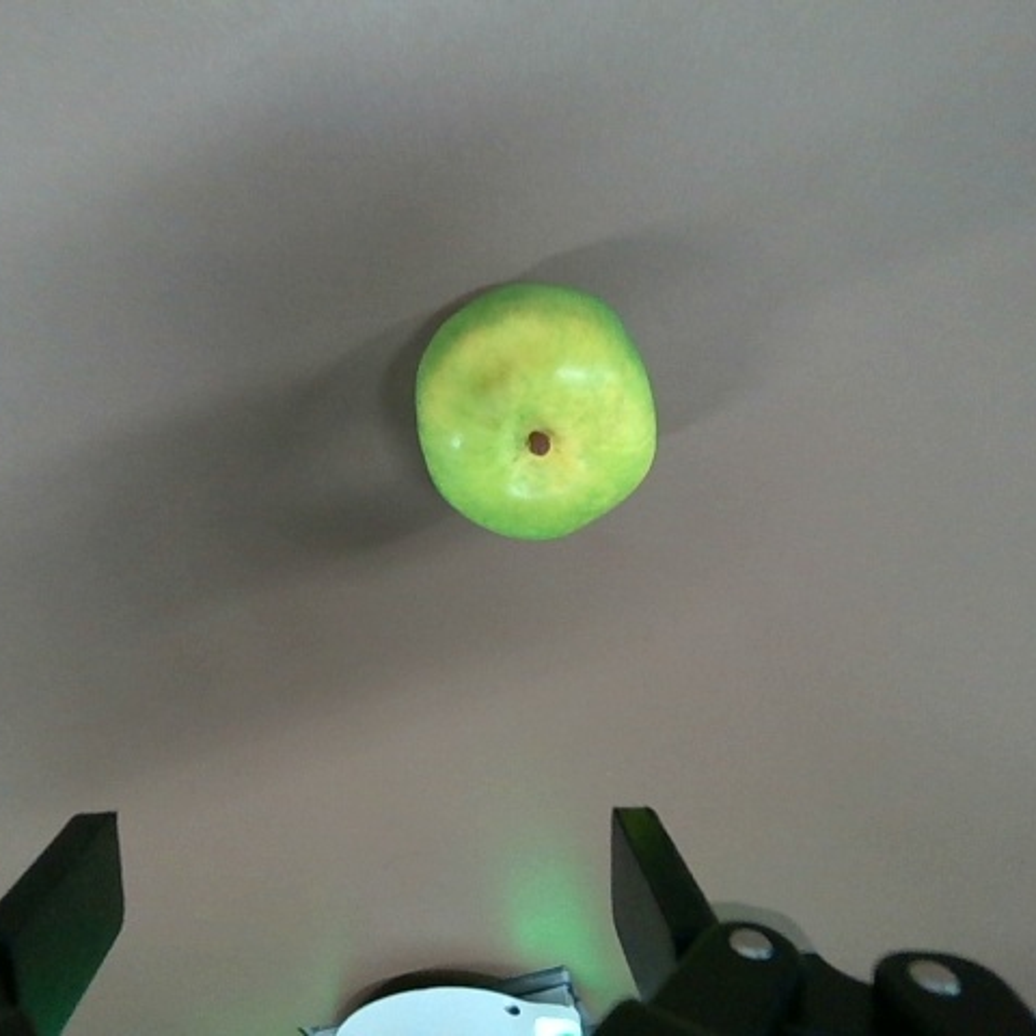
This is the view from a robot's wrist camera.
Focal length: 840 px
Planning a pinch grasp: is the apple narrower than the 4 centimeters finger gap? Answer in JSON. -> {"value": false}
